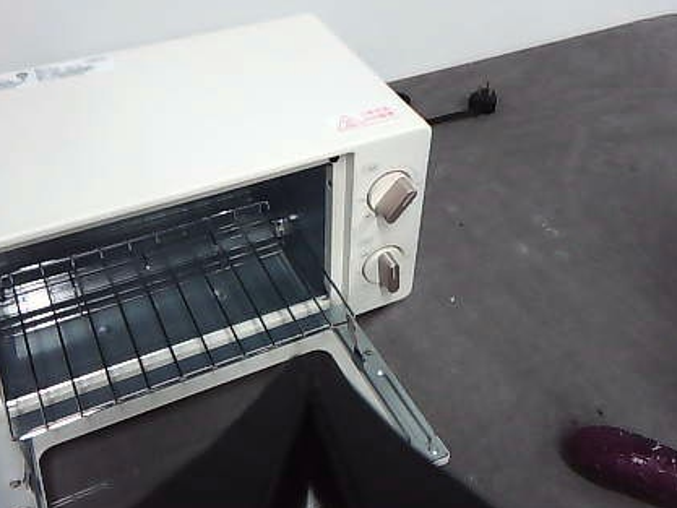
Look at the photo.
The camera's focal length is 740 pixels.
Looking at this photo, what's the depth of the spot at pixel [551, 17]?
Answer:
Close to 1.036 m.
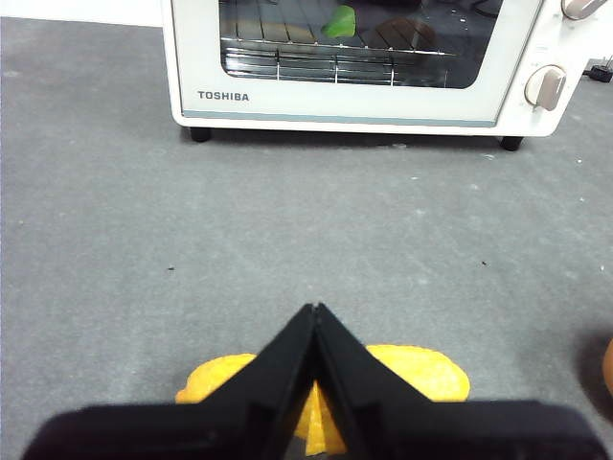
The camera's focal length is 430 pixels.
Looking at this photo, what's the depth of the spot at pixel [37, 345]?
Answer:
Close to 0.232 m.
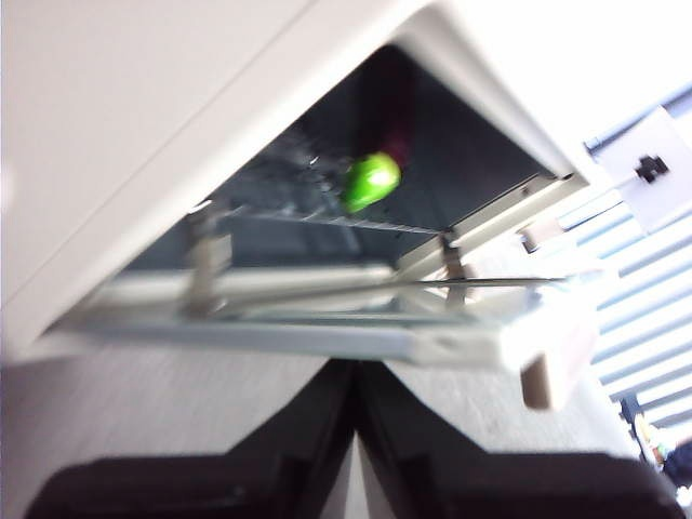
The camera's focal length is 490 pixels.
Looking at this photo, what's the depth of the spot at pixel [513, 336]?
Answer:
Close to 0.112 m.
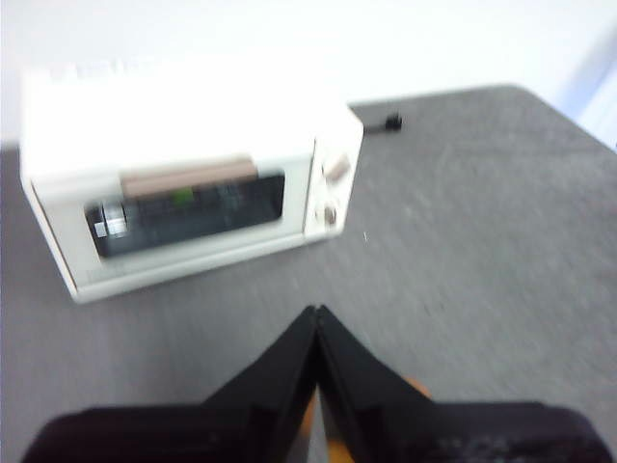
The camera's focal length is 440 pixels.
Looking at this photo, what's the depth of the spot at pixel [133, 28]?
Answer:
Close to 0.703 m.
